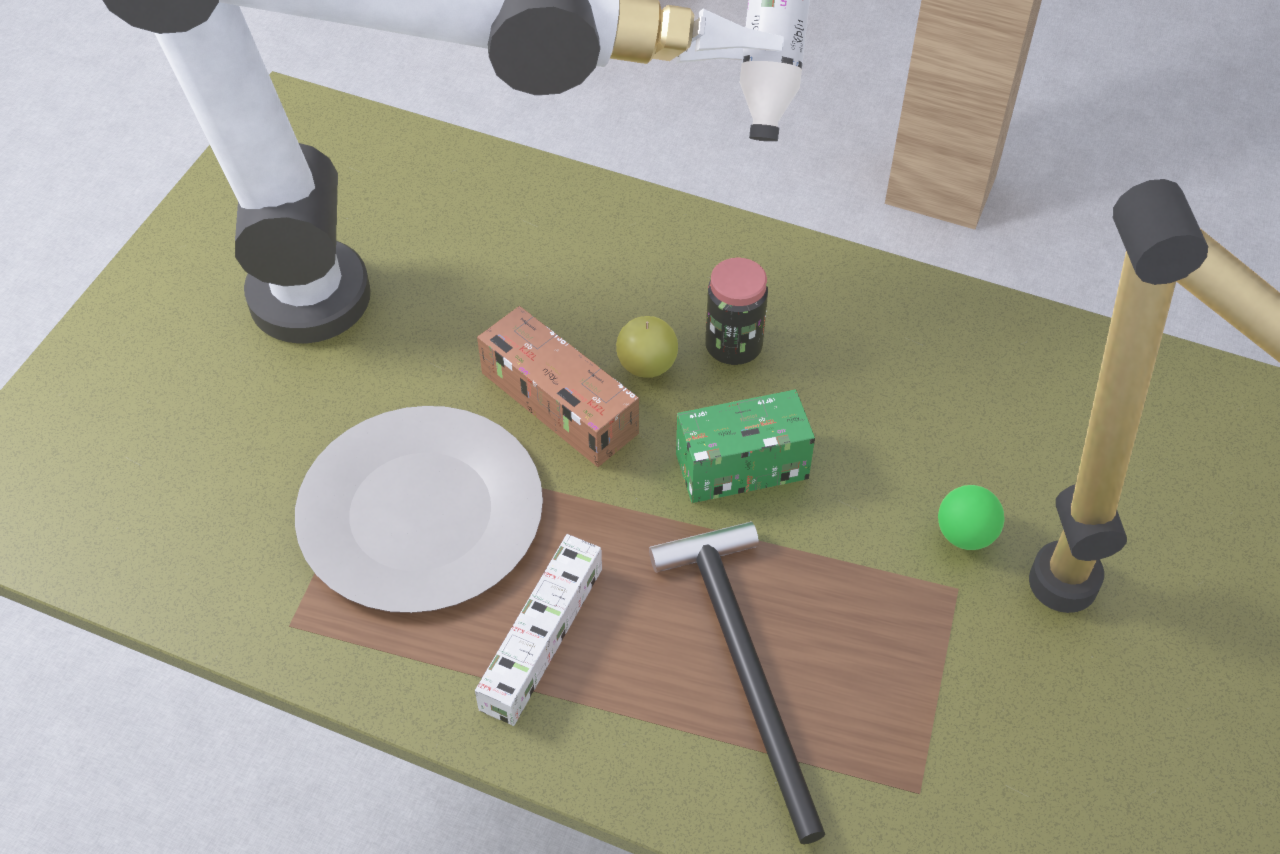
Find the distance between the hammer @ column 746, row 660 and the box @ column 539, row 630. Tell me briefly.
About 0.20 m apart.
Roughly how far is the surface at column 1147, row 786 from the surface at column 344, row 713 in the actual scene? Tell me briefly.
Estimated: 0.76 m.
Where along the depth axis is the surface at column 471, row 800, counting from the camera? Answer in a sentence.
Its depth is about 2.29 m.
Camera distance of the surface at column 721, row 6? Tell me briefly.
Estimated at 3.42 m.
